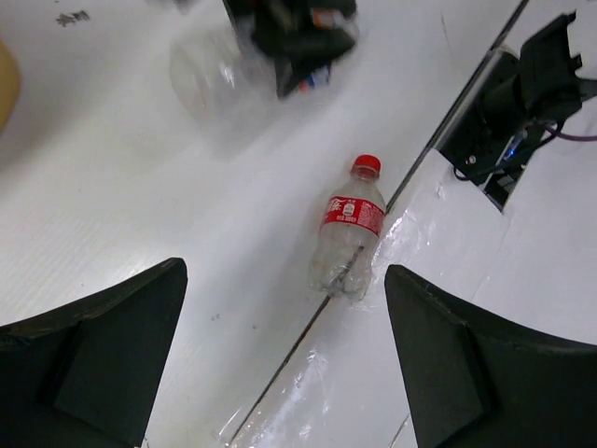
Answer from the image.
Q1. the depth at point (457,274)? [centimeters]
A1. 44.2 centimeters

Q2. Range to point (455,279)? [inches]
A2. 17.3 inches

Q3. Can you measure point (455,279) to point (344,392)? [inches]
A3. 7.4 inches

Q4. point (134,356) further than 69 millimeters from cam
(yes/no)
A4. yes

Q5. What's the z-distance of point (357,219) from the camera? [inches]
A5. 14.2 inches

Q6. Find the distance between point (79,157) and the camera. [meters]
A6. 0.352 meters

